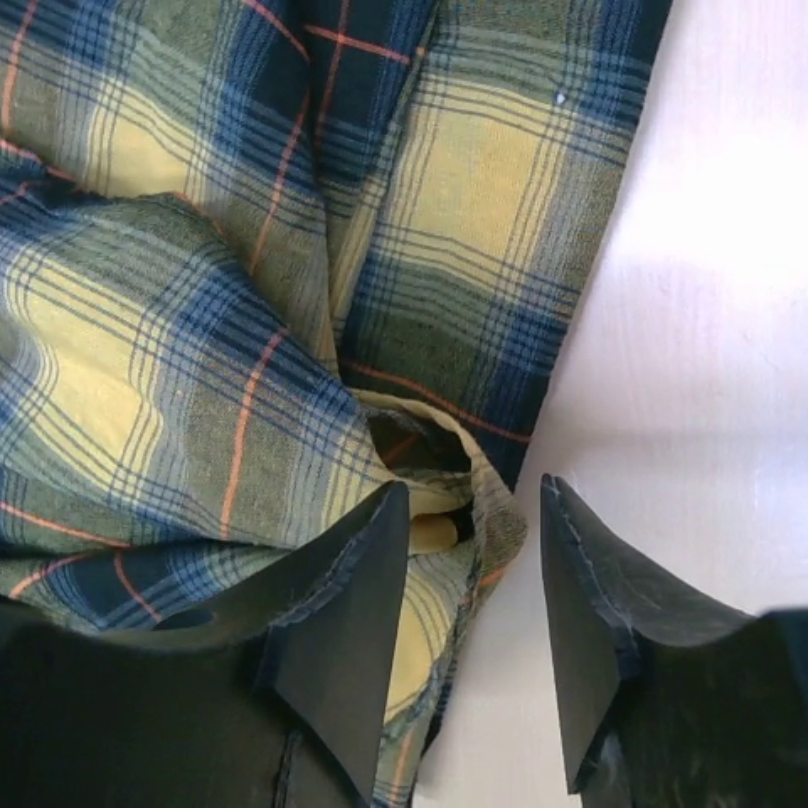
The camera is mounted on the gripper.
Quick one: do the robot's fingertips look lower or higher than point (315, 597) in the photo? Higher.
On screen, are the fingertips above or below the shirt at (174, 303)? Below.
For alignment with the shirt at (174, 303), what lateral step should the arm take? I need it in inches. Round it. 3 inches left.
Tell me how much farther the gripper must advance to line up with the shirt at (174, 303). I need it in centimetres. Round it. Roughly 5 centimetres.
